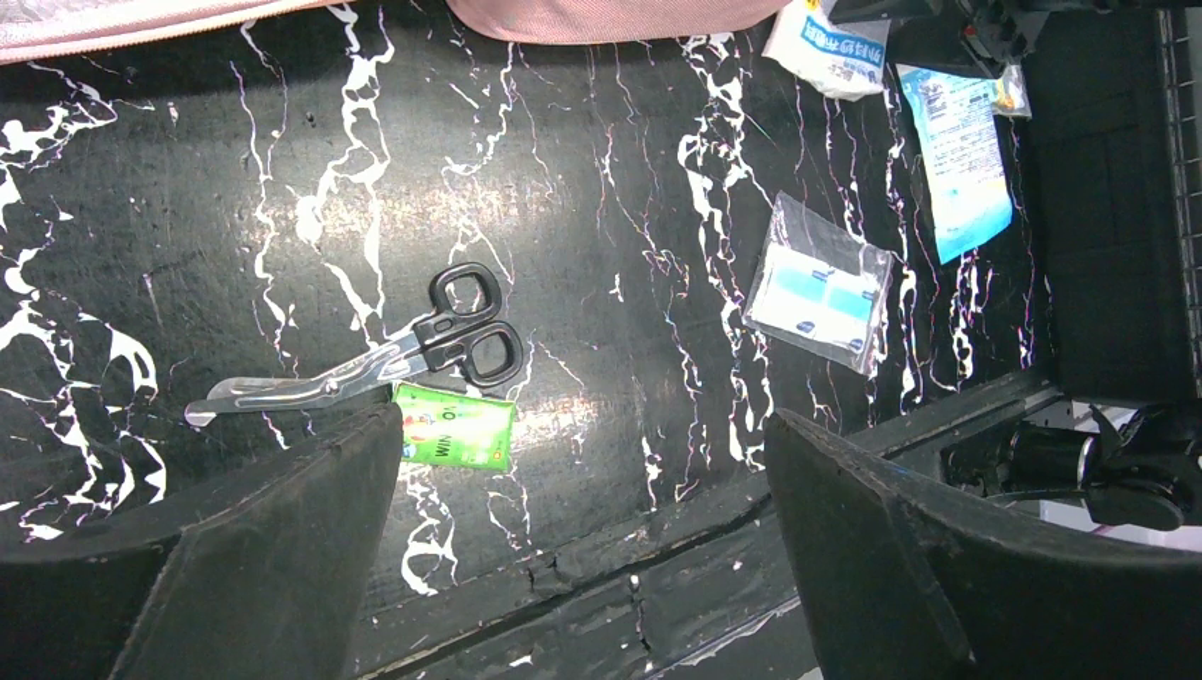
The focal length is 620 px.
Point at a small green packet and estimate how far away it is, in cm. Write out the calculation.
Pixel: (455, 427)
Edge pixels: (448, 465), (456, 392)
Size in the image = √((456 - 448)² + (465 - 392)²) = 73 px
True size ≈ 3.4 cm
Depth = focal length × true size / size in the image = 620 × 3.4 / 73 = 28.9 cm
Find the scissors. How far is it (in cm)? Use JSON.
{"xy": [413, 347], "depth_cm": 29.0}
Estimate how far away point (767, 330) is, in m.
0.400
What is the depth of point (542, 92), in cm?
32.2
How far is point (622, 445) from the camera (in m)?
0.348
